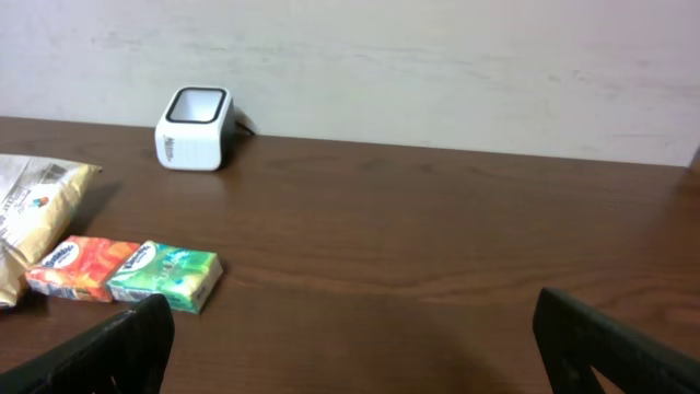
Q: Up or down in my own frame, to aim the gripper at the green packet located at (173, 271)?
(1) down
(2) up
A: (1)
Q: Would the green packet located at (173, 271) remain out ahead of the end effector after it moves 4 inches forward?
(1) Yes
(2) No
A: (1)
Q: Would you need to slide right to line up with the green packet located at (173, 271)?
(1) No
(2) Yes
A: (1)
